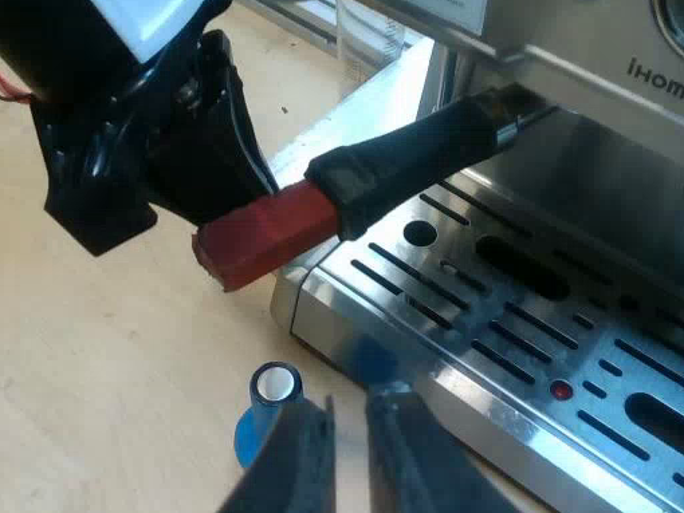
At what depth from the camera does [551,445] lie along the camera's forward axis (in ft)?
1.25

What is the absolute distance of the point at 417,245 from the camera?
45.5cm

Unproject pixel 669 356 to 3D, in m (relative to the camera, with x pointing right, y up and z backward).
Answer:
(0.163, -0.050, -0.411)

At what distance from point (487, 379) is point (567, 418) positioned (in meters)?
0.04

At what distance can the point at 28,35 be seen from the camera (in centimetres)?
22.9

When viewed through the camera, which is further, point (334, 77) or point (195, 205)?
point (334, 77)

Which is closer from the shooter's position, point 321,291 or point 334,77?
point 321,291

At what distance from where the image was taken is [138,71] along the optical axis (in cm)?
23.8

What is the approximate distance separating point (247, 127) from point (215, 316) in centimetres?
22.6

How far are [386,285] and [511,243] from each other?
0.07m

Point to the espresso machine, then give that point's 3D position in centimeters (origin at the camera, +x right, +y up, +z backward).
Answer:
(643, 79), at (8.9, 5.2, -24.6)

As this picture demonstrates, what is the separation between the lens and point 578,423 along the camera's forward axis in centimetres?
38.7

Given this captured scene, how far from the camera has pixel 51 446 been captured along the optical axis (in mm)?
434

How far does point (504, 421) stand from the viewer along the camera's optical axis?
39.0 cm

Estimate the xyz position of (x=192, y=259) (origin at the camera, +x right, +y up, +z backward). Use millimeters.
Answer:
(-94, -2, -513)

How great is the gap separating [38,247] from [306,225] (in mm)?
300

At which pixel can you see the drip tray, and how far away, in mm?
(534, 320), 424 mm

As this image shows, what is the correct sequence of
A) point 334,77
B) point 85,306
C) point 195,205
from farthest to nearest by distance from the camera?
point 334,77 → point 85,306 → point 195,205

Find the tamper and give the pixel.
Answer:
(270,406)

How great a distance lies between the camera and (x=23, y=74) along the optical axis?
0.24m

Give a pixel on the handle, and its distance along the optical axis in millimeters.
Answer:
(415, 160), 292 millimeters
